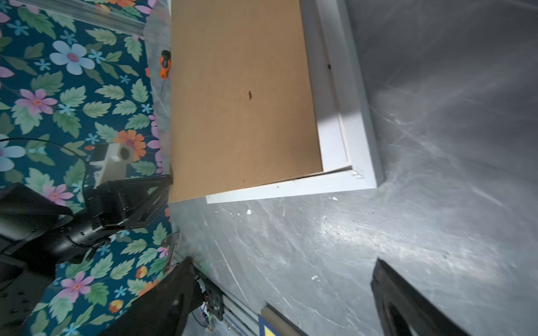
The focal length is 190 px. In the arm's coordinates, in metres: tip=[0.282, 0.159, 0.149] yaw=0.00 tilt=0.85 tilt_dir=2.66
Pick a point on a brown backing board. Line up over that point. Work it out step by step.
Brown backing board: at (245, 141)
Spot straight below the gripper: (374, 203)
Offset right in the image ≈ -0.079 m
Offset up in the image ≈ 0.059 m
Image right, in the arm's axes = (cos(yaw), sin(yaw)) = (cos(0.00), sin(0.00)) = (1.000, 0.000)
Image up, in the arm's axes = (-sin(yaw), cos(yaw)) = (0.000, 1.000)
Move = offset right × image right + offset up × image up = -0.079 × (1.000, 0.000) + 0.059 × (0.000, 1.000) = (-0.079, 0.059) m
Target = tip + move = (0.282, 0.159) + (-0.079, 0.059) = (0.203, 0.218) m
Distance to move = √((-0.079)² + 0.059²) = 0.099 m
Lined up before the move (within 0.02 m)? 0.099 ≥ 0.02, so no
